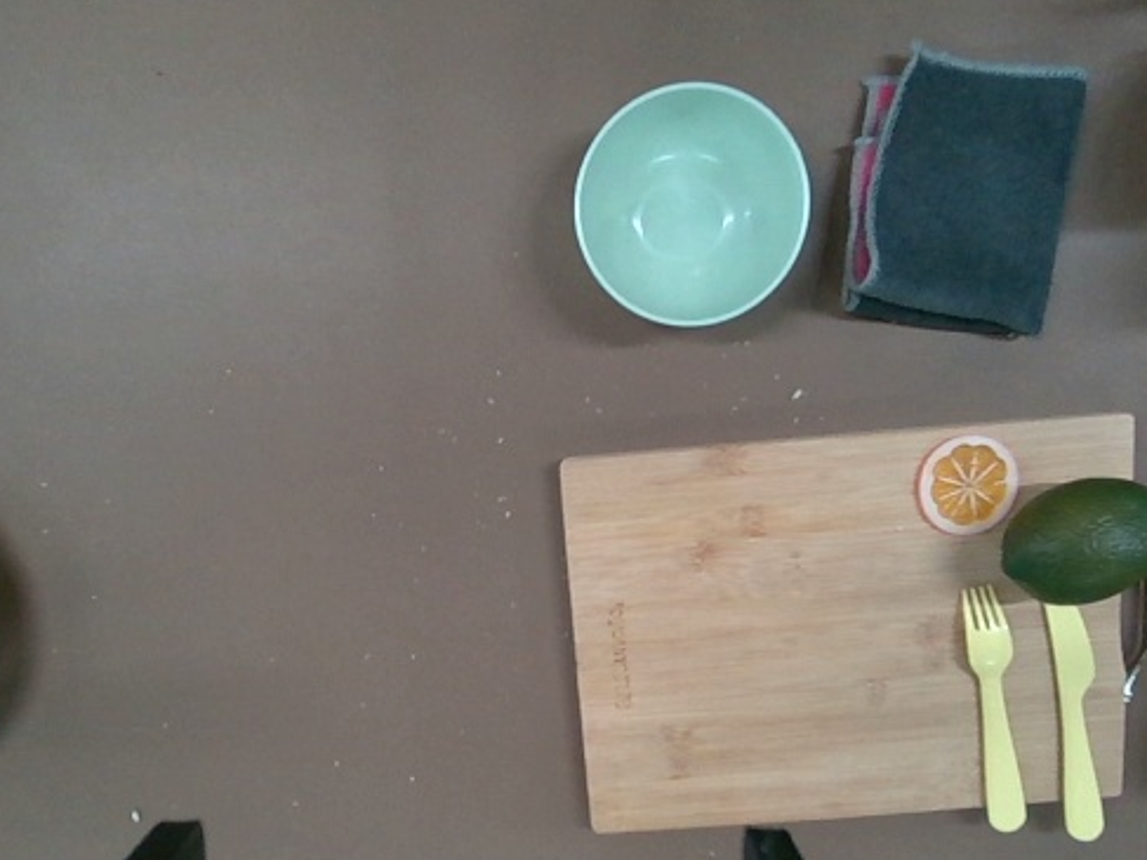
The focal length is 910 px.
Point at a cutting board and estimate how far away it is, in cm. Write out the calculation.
Pixel: (768, 649)
Endpoints: (845, 437), (875, 813)
Span in pixels = √((875 - 845)² + (813 - 437)²) = 377 px
Physical span ≈ 23.6 cm
Depth = focal length · physical span / span in pixels = 910 · 23.6 / 377 = 57.0 cm
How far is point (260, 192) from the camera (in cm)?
52.6
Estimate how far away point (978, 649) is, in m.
0.532
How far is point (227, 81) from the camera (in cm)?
51.5
